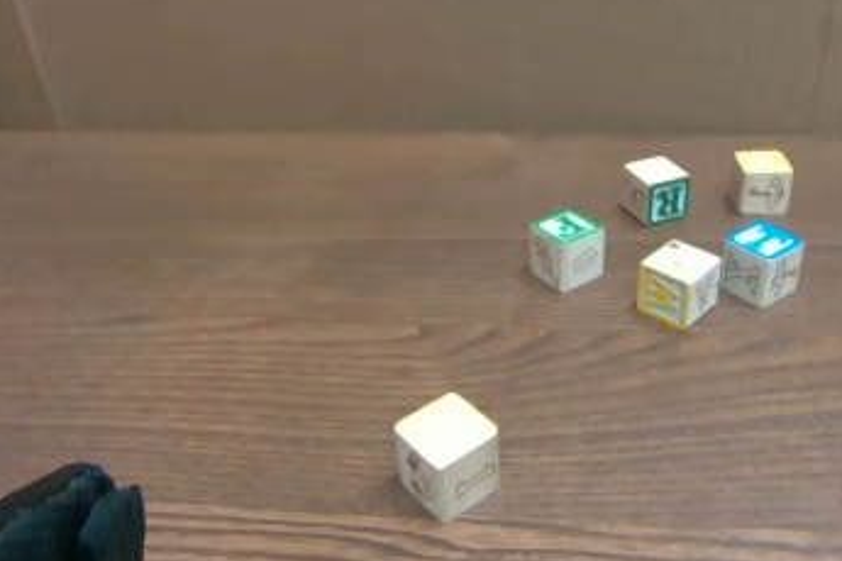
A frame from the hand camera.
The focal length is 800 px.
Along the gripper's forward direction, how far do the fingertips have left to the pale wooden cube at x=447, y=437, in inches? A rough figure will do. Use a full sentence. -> The along-axis distance from the fingertips to the pale wooden cube at x=447, y=437 works out to 6 in.
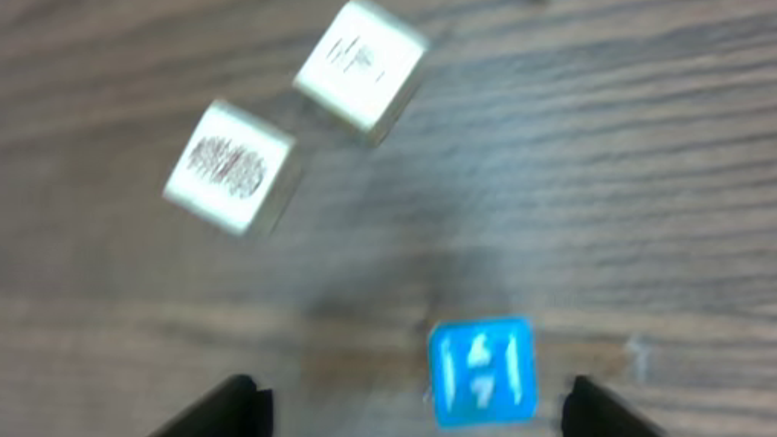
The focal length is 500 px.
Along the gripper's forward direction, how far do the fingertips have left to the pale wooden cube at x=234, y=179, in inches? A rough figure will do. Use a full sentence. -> The along-axis distance from the fingertips to the pale wooden cube at x=234, y=179 works out to 3 in.
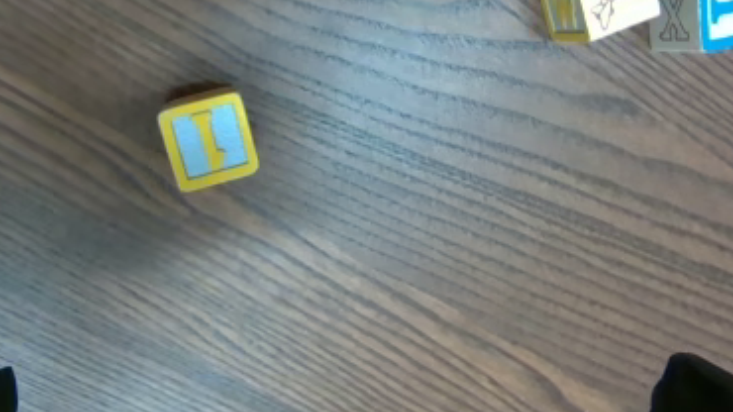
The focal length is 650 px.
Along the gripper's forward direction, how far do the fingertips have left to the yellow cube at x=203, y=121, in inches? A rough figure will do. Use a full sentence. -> The along-axis distance from the fingertips to the yellow cube at x=203, y=121 works out to 5 in.
